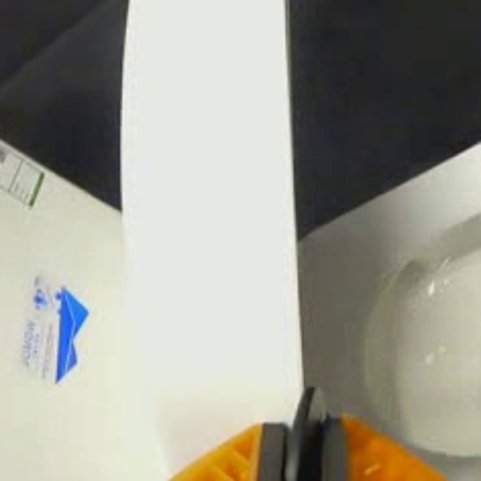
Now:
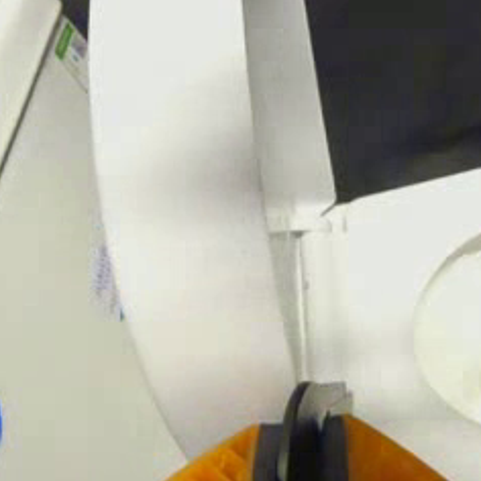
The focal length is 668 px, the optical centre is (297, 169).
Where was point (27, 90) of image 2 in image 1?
out of view
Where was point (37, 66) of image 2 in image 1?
out of view
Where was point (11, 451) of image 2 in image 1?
out of view
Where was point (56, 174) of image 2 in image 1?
out of view
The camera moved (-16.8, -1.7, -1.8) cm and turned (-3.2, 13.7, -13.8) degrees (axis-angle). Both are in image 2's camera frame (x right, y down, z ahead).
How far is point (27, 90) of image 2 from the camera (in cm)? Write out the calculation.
In image 1: out of view, so can't triangulate
Estimated depth ≈ 37.5 cm
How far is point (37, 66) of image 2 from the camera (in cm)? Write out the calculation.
In image 1: out of view, so can't triangulate
Estimated depth ≈ 39.4 cm
